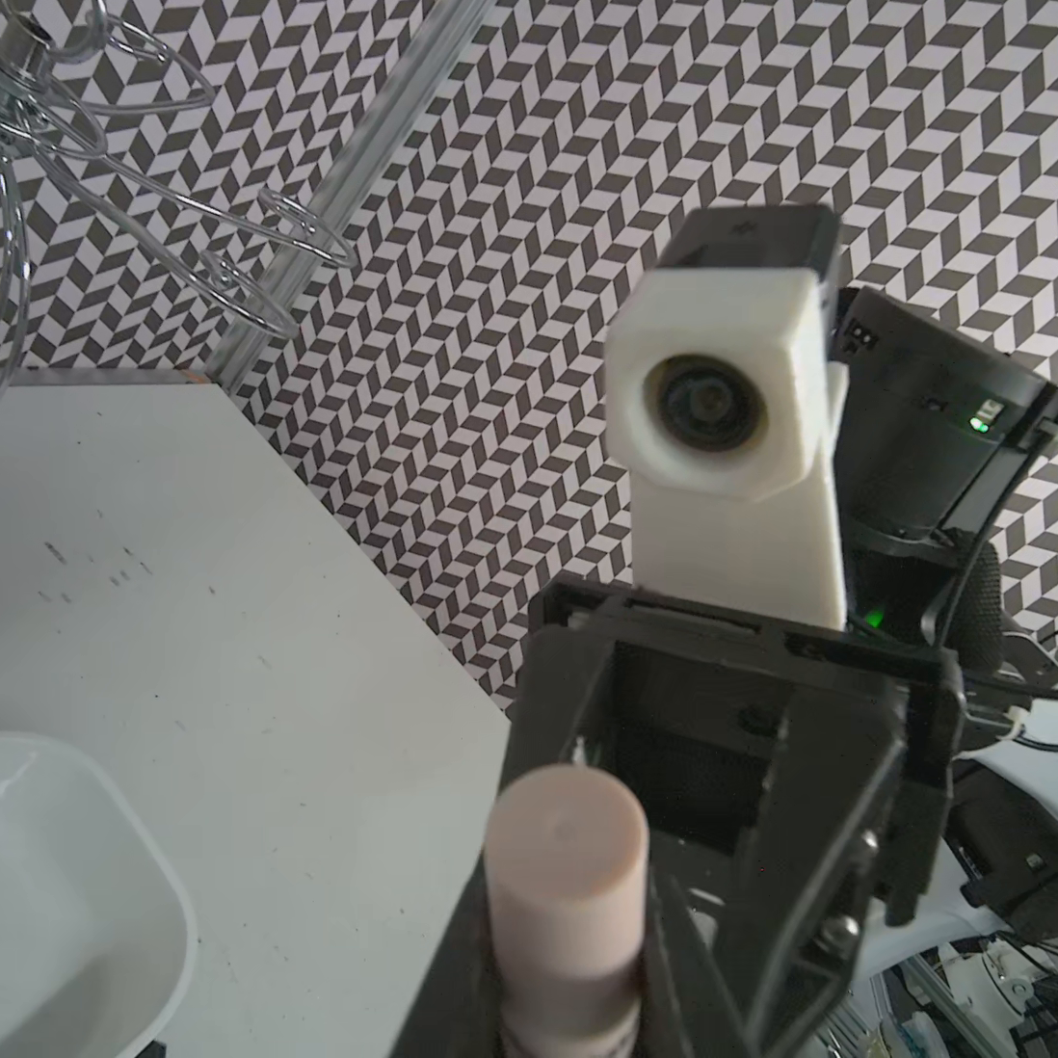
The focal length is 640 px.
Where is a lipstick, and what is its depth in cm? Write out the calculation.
Location: (566, 883)
Opposite edges: (488, 911), (645, 911)
Size in the image = 645 - 488 = 157 px
True size ~ 1.8 cm
Distance from the camera = focal length * true size / size in the image = 640 * 1.8 / 157 = 7.3 cm
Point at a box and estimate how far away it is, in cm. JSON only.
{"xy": [116, 863], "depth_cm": 35.9}
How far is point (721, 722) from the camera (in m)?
0.141
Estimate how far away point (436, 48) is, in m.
0.671
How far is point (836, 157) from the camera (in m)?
0.601
